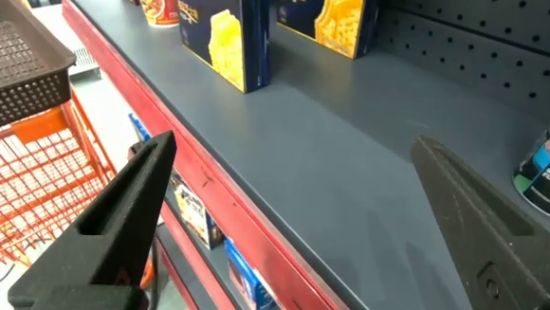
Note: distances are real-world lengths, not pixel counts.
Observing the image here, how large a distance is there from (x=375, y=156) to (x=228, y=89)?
18.6cm

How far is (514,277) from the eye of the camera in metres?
0.07

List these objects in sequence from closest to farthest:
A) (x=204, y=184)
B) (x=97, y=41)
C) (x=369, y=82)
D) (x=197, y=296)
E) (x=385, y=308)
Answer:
(x=385, y=308)
(x=204, y=184)
(x=369, y=82)
(x=97, y=41)
(x=197, y=296)

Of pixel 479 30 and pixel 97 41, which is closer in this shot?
pixel 479 30

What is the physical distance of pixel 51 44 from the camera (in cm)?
56.1

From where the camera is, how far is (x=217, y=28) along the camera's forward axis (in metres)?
0.35

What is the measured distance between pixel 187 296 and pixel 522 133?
0.89m

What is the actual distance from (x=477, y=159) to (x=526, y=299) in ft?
0.84

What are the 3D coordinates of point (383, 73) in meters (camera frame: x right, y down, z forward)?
(0.139, -0.104, 0.398)

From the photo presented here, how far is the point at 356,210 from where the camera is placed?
24.9 centimetres

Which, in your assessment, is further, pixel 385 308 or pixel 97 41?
pixel 97 41

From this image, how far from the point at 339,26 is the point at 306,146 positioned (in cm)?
21.3

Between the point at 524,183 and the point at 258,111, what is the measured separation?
0.25 m

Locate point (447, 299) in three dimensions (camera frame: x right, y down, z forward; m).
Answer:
(0.110, 0.092, 0.201)

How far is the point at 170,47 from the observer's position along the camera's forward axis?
0.44 m

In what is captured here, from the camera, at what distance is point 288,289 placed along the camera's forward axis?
0.24m

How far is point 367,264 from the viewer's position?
0.712 feet

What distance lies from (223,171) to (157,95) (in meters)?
0.15

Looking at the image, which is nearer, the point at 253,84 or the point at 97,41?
the point at 253,84

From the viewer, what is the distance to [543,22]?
307 millimetres

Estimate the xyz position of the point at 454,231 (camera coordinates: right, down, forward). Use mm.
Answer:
(56, 24, 98)

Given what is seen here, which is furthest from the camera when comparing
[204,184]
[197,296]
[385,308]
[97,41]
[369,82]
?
[197,296]

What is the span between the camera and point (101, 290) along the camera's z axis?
6.3 centimetres
